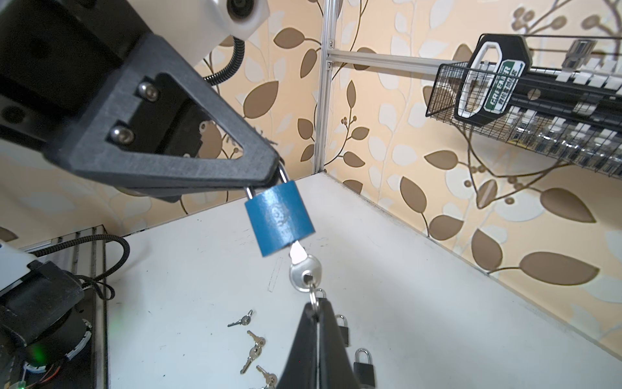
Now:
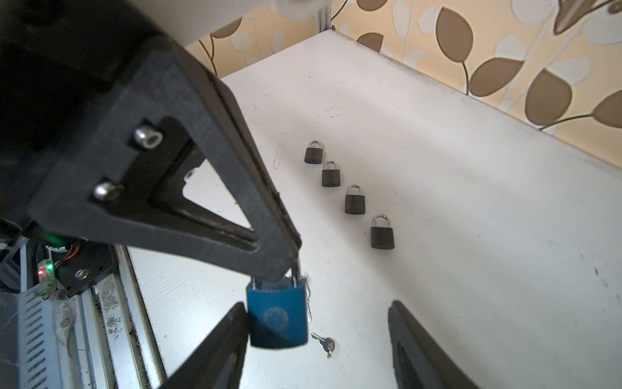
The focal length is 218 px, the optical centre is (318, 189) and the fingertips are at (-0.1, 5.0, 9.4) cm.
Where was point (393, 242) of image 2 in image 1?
[374, 381]
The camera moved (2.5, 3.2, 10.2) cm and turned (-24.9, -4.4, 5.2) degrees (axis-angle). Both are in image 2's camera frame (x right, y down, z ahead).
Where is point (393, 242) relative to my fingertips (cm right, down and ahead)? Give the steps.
Same point in image 1: (374, 381)
Lens distortion: small
With the camera's turn undone = (374, 381) rotated by (24.9, 4.4, -5.2) degrees = (388, 251)
Parallax in y = 251 - 242 = 9 px, too small to triangulate
Estimated depth: about 31.5 cm
Right of the camera: about 10.8 cm
Down from the camera: about 7.2 cm
Offset = (right, down, depth) - fingertips = (10.8, 7.2, 31.5) - (-0.1, 5.0, 9.4) = (10.9, 2.2, 22.1) cm
Would the fingertips close on that exact spot? no
